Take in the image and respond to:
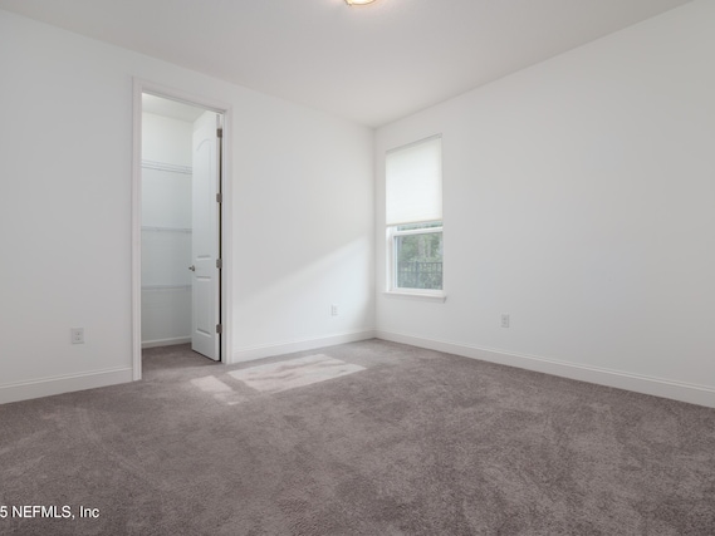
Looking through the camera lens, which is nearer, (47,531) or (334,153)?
(47,531)

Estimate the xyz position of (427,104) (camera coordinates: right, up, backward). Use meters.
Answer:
(0.77, 1.78, -4.21)

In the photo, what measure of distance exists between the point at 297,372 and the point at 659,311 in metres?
2.81

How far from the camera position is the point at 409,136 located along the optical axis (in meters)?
4.52

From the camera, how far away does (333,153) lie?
456 cm

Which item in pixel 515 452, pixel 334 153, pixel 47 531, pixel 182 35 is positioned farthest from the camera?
pixel 334 153

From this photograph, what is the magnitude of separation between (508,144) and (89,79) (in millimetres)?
3490

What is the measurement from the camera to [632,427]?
7.19 ft

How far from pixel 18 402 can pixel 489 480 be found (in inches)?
119

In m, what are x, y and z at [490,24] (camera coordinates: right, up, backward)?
(0.96, 1.76, -2.77)

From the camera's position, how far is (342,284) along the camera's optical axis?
4.64 metres

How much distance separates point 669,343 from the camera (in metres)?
2.64

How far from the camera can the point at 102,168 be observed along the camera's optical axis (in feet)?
9.86

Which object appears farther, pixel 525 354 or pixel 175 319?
pixel 175 319

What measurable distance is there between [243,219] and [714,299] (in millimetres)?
3751

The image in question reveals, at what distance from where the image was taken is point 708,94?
248 centimetres

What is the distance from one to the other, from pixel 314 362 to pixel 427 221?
6.48 ft

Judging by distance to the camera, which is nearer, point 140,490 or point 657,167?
point 140,490

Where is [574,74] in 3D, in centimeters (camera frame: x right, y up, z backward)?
(177, 157, -311)

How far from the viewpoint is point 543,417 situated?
2.35 m

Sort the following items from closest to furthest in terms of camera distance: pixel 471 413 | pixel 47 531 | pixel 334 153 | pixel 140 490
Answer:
pixel 47 531
pixel 140 490
pixel 471 413
pixel 334 153

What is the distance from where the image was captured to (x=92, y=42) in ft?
9.73

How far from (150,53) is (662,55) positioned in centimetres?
385
